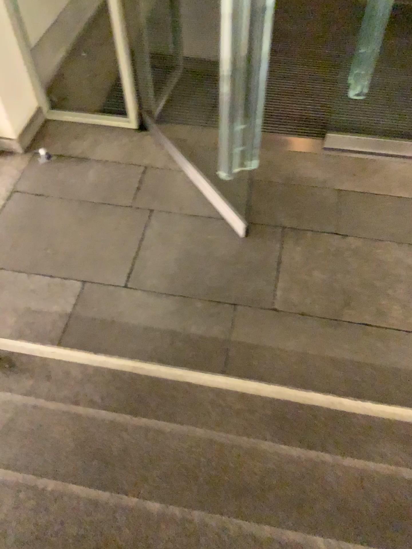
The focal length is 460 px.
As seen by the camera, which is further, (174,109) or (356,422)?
(174,109)

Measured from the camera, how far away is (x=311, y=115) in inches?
127

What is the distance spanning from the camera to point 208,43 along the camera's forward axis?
337cm

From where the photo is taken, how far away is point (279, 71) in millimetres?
3557

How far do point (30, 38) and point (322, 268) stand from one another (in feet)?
7.98

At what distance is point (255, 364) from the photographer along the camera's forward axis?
2.10 meters

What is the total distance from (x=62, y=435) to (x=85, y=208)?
1.47 meters

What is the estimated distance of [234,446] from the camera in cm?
158

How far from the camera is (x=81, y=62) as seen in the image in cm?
368

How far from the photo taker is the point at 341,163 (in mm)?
2918

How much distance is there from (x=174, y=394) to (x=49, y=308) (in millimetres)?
839

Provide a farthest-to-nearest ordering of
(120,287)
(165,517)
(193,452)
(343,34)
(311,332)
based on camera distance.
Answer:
(343,34) → (120,287) → (311,332) → (193,452) → (165,517)

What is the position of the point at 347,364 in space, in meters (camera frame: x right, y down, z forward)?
(0.65, 0.44, 2.10)

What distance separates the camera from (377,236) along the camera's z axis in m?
2.56

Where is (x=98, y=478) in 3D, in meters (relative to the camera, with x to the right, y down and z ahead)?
(-0.35, 0.69, 1.51)

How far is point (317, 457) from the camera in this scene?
1554 millimetres

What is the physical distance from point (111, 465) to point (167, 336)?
0.75 m

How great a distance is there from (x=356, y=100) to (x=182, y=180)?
1426mm

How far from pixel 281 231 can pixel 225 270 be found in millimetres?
423

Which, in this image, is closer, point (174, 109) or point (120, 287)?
point (120, 287)

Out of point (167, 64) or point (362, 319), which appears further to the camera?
point (167, 64)

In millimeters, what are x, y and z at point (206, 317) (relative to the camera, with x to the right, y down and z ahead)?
(4, 239, 2260)

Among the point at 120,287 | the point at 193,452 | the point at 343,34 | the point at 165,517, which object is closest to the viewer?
the point at 165,517
